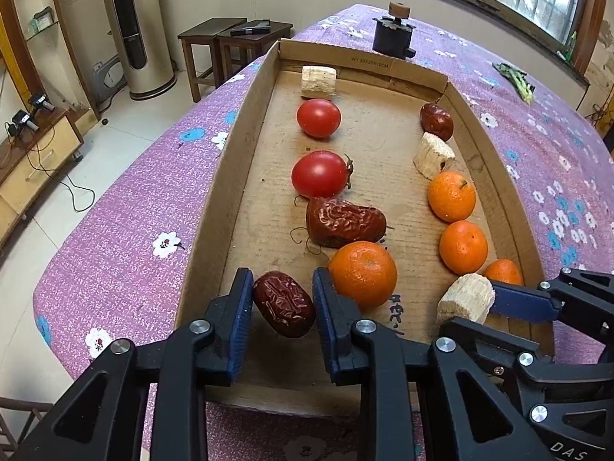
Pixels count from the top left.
Q: The shallow cardboard tray seen at 235,182 doesn't move, so does the wrinkled red date seen at 283,304 have to travel farther from the camera or closer to the camera to get to it?
A: farther
Q: Which side of the image would the wrinkled red date seen at 283,304 move toward on its way to the wooden knob seen at 399,10, the left or the right?
A: right
Q: The wooden knob seen at 399,10 is fixed. To meet it, should the shallow cardboard tray seen at 235,182 go farther from the camera or closer to the camera? Reply with one of those two words.
A: farther
Q: Does the wrinkled red date seen at 283,304 measure wider than 0.37in?
A: yes
Q: Judging by the image, which way, down or up, should the wrinkled red date seen at 283,304 go to reach the wooden knob seen at 399,10?
A: up
Q: For reaching the shallow cardboard tray seen at 235,182, does the wooden knob seen at 399,10 go up or down in the picture?
A: down
Q: Horizontal direction for moving the shallow cardboard tray seen at 235,182 to the wooden knob seen at 399,10? (left/right)
A: right
